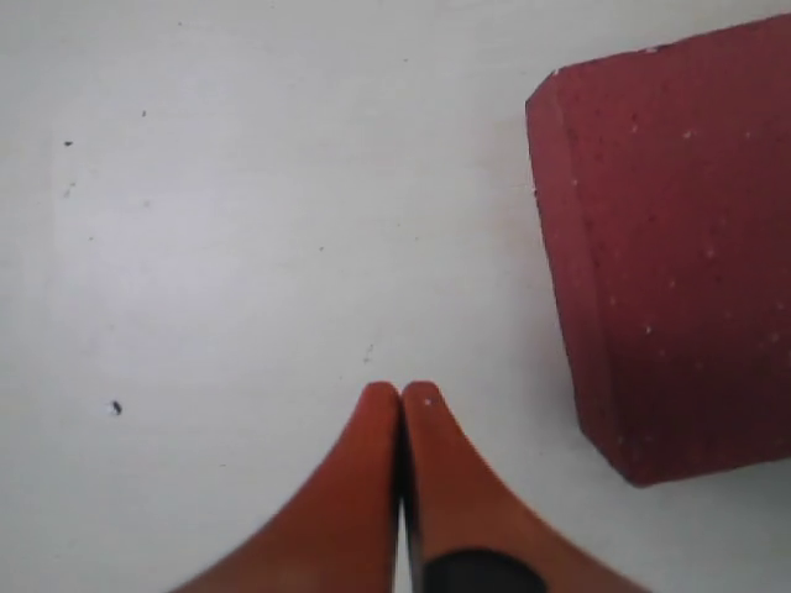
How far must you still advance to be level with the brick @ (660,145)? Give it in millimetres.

71 mm

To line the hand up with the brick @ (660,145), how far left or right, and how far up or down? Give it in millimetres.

right 73 mm, then up 44 mm

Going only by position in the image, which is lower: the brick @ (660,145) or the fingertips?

the fingertips

